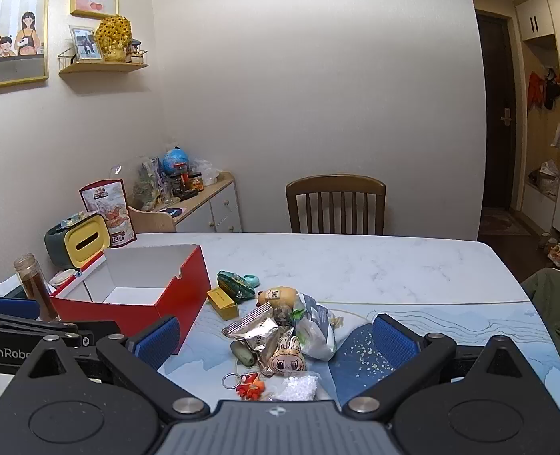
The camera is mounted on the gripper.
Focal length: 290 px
Pixel (143, 380) and pixel (407, 177): how much farther off is the second one? Reply in plain English.

My estimate is 4.2 feet.

Pixel (369, 333) and pixel (131, 148): how much farther off is the second one? Reply in plain English.

My estimate is 2.5 feet.

Pixel (44, 311) and pixel (504, 146): how much farther off is the second one? Reply in plain English.

My estimate is 6.2 feet.

distance camera pixel (263, 203)
Reply in plain English.

Roughly 5.1 feet from the viewpoint.

What's the 3D distance pixel (44, 311) to pixel (369, 333)? Reply in plain English.

Estimated: 2.3 feet.

